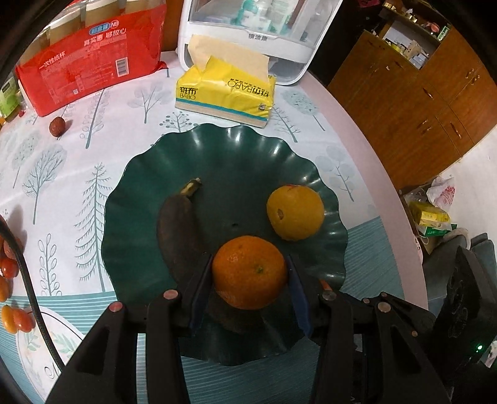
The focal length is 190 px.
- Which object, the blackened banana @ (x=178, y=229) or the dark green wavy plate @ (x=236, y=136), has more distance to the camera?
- The dark green wavy plate
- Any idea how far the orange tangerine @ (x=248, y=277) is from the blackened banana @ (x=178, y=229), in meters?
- 0.075 m
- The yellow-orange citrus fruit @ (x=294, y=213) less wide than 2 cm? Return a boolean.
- False
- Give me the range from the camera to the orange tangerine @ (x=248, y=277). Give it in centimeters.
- 9.6 cm
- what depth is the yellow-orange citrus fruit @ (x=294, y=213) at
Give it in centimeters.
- 16.3 cm
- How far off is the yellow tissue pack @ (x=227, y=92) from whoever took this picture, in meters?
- 0.210 m
